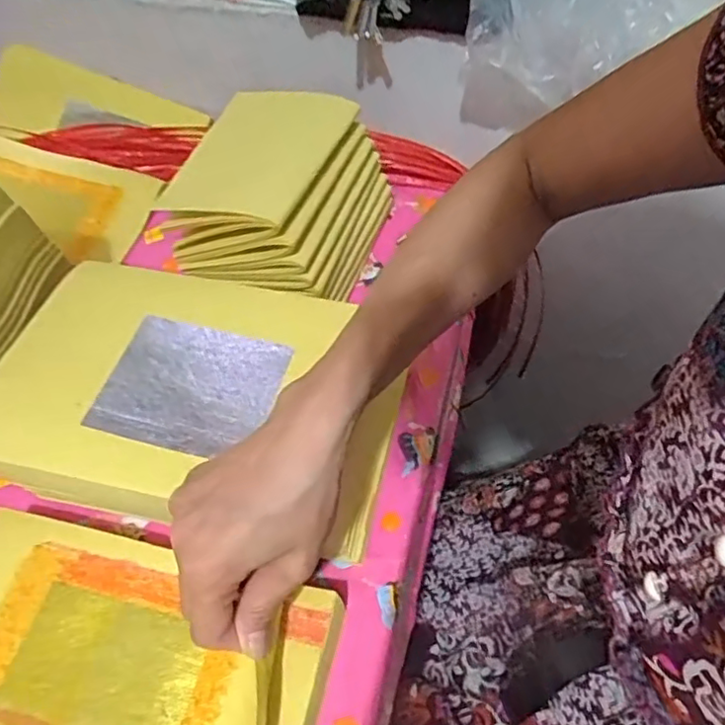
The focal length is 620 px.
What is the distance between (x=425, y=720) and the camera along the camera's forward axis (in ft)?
1.727

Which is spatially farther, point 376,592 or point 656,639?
point 376,592

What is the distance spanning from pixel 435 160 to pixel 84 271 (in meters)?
0.352

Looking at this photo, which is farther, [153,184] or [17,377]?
[153,184]

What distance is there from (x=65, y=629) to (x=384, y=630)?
0.189 m

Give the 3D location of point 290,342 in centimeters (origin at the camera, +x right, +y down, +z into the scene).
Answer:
(-4.9, -1.4, 42.0)

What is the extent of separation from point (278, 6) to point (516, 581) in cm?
54.7

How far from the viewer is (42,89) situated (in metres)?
0.729

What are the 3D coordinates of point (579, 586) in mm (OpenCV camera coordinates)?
(144, 149, 412)

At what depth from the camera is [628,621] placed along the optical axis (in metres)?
0.306

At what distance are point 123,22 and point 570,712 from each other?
0.744m

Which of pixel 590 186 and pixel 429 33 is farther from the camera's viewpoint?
pixel 429 33

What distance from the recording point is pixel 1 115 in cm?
77.2

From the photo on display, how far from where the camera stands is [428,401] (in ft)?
1.575

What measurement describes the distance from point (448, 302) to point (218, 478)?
0.519 feet

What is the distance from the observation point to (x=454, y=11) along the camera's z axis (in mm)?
517

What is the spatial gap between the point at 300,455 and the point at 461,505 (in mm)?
330

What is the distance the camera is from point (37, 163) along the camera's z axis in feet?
2.113

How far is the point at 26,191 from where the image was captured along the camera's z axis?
638mm

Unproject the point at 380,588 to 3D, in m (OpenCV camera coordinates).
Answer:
(0.012, 0.145, 0.397)

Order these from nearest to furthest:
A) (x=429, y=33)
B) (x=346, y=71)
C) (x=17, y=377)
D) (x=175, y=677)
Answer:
(x=175, y=677), (x=17, y=377), (x=429, y=33), (x=346, y=71)

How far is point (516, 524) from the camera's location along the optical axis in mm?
492

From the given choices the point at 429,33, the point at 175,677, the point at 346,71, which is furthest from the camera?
the point at 346,71
